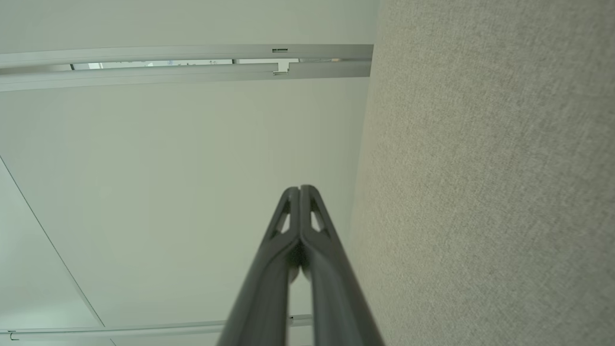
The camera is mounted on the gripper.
<question>As seen in the photo, which lies farther from the camera: point (403, 83) or point (61, 238)?</question>
<answer>point (61, 238)</answer>
<question>As seen in the photo, which lies farther from the camera: point (614, 201) or point (189, 33)?</question>
<answer>point (189, 33)</answer>
<question>As seen in the photo, which lies farther from the camera: point (36, 286) or point (565, 101)?</question>
<answer>point (36, 286)</answer>
<question>What's the camera depth reading for point (520, 199), in metres?</question>
<answer>about 0.161 m</answer>
<question>Measure the straight-line distance from point (520, 199) to point (36, 286). Answer in metres.</question>
<answer>about 1.388 m</answer>
